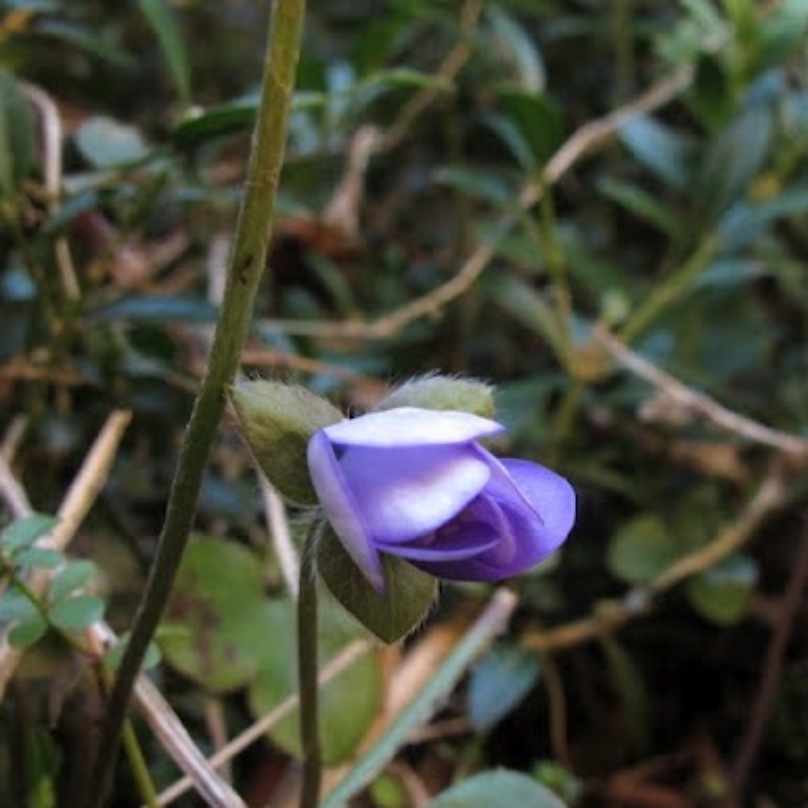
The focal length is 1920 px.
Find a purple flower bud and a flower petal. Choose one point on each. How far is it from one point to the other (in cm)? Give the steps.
Purple flower bud: at (436, 497), depth ~ 13.1 cm
Flower petal: at (411, 428), depth ~ 13.3 cm
Offset in the image plane ~ 0.5 cm
Depth offset = 13.3 - 13.1 = 0.2 cm
Total distance = sqrt(offset in the image plane**2 + depth offset**2) = sqrt(0.5**2 + 0.2**2) = 0.5 cm
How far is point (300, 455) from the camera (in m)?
0.140
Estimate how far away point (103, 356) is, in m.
0.196
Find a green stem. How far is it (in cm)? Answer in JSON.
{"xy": [306, 739], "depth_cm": 15.5}
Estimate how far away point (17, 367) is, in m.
0.193
